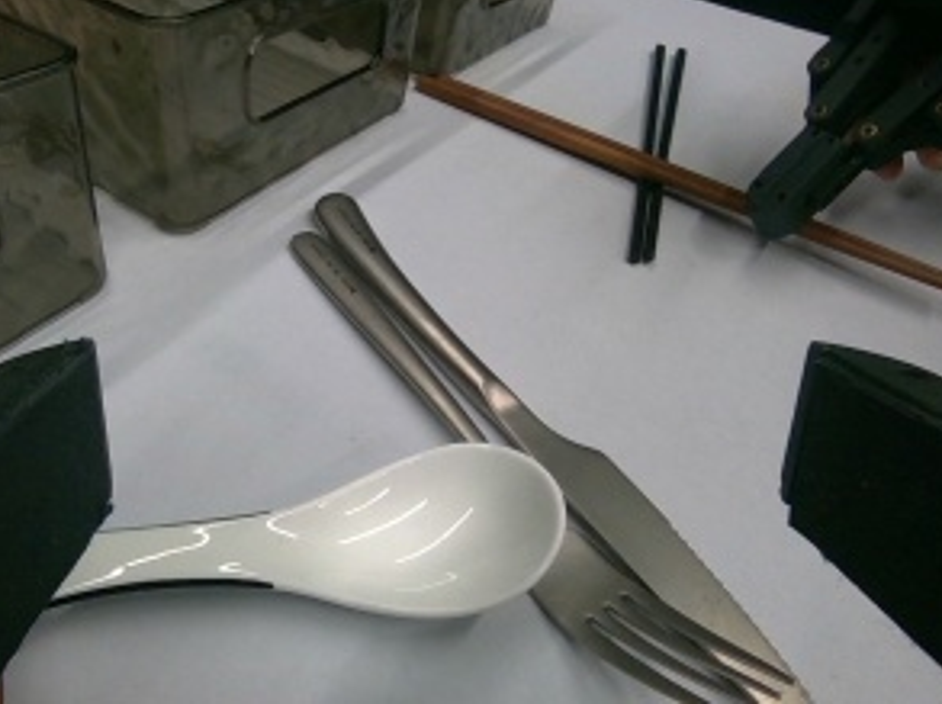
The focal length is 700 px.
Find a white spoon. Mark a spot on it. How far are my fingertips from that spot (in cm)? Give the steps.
Where the fingertips would meet: at (442, 364), depth ≈ 11.4 cm
White spoon: at (409, 528), depth ≈ 16.8 cm
Forward = object depth - fingertip depth = 16.8 - 11.4 = 5.4 cm
Right of the fingertips ≈ -0.3 cm
Down from the fingertips ≈ 4.3 cm
Straight-line distance = √(forward² + right² + down²) = √(5.4² + (-0.3)² + 4.3²) = 6.9 cm
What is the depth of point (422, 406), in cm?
21.0
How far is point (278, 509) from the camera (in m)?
0.166
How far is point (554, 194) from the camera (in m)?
0.304
